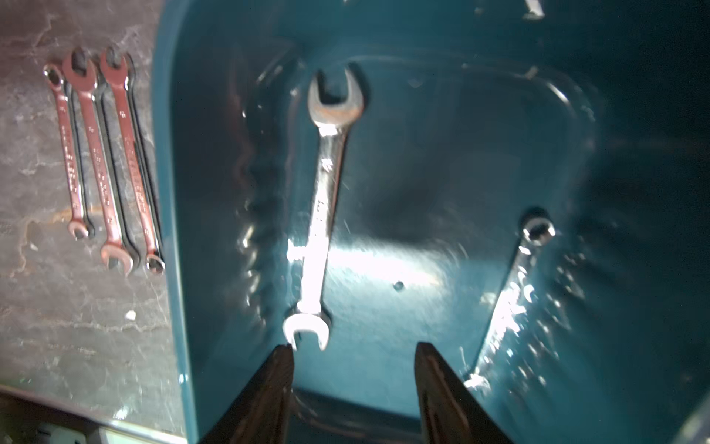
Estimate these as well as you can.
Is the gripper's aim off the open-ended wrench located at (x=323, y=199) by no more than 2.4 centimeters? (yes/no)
no
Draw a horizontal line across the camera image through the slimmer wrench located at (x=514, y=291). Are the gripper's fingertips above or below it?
below
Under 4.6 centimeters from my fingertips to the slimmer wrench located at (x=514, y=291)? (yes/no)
no
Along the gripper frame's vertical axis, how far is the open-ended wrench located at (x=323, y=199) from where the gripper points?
3.7 centimeters up
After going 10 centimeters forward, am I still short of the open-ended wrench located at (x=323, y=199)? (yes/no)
no
